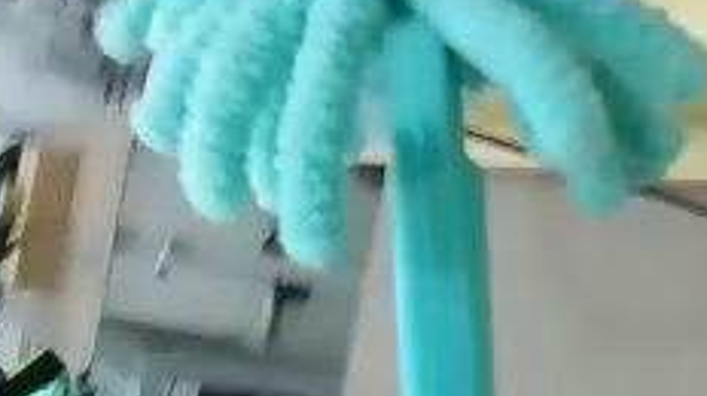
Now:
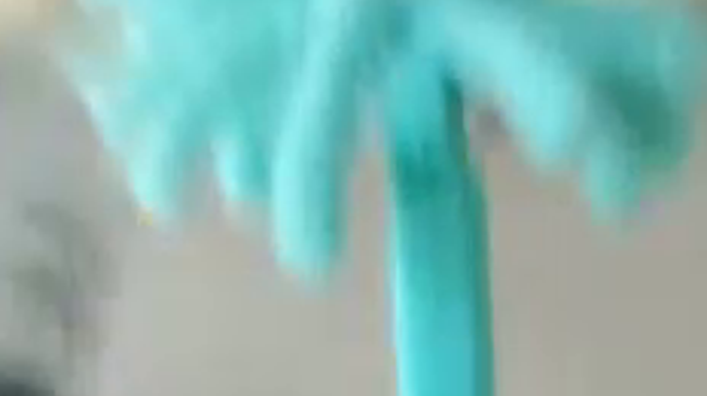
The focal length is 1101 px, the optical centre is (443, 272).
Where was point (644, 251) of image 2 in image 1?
out of view
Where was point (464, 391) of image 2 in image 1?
moved
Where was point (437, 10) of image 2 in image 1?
moved
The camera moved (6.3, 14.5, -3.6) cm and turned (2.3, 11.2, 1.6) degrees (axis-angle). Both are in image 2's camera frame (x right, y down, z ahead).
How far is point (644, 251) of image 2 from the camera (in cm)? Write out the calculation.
In image 1: out of view, so can't triangulate
Depth: about 66.3 cm
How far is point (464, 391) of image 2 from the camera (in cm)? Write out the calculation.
In image 1: it moved, so can't triangulate
Depth: about 11.1 cm
